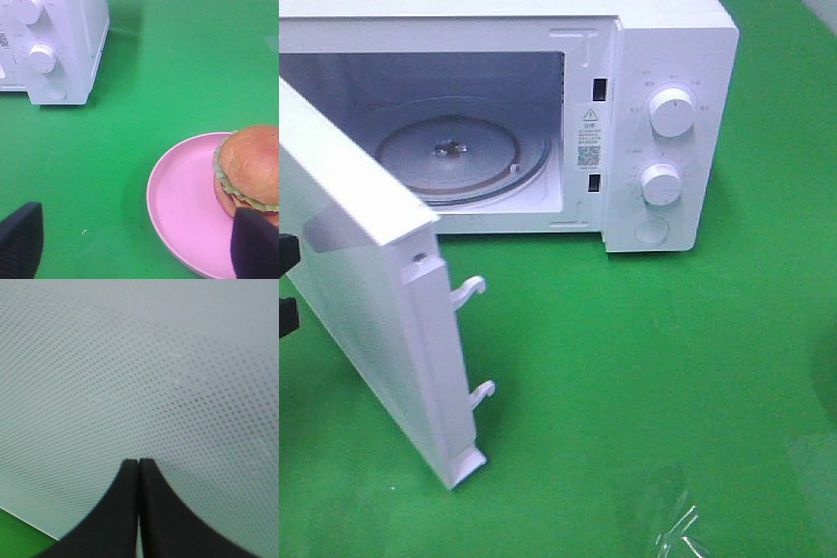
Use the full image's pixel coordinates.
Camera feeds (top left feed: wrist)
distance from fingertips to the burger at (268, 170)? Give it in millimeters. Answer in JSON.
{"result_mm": 239}

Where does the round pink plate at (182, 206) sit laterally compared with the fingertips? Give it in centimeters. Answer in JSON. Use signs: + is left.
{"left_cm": -5.7}

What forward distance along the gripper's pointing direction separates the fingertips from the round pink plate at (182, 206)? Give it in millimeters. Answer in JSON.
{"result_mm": 245}

